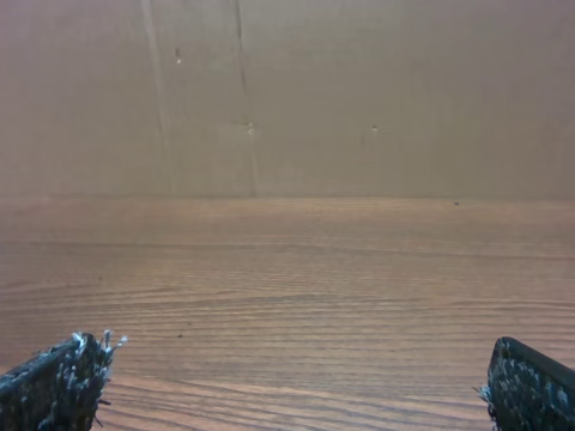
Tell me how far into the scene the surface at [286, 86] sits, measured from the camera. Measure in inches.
22.6 inches
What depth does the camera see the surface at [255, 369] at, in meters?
0.325 meters
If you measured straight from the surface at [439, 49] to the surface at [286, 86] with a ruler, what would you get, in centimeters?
21.8 centimeters
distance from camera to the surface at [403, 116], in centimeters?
56.4 centimeters
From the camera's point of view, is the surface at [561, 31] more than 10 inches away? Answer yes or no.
yes
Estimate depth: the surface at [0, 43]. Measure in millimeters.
622 millimeters
